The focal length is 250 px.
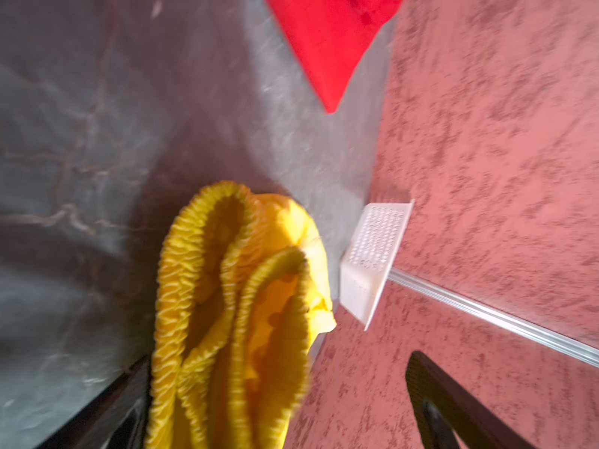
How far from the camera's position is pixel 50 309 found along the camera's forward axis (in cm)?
8.3

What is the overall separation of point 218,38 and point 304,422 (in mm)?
907

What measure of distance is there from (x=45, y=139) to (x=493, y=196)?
0.69m

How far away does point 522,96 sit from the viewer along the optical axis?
16.24 inches

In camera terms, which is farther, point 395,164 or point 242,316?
point 395,164

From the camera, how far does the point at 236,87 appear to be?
5.15 inches

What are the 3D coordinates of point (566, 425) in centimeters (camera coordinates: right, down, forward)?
(70.5, 49.8, 72.6)

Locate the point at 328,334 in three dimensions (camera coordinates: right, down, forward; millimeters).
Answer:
(94, 356, 885)

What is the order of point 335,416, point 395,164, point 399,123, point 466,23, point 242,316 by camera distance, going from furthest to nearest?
point 335,416 > point 395,164 > point 399,123 > point 466,23 > point 242,316

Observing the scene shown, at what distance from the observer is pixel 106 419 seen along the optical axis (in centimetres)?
6.5

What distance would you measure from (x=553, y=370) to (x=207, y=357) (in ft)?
3.60

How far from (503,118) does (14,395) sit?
1.999 feet

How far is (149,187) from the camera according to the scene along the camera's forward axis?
0.10 meters

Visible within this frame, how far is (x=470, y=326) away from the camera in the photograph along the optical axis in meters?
0.87

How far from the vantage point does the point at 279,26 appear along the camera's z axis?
0.15 meters

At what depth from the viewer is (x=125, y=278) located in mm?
106

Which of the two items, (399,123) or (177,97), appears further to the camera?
(399,123)

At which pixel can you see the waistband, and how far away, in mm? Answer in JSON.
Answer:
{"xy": [174, 295], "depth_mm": 91}
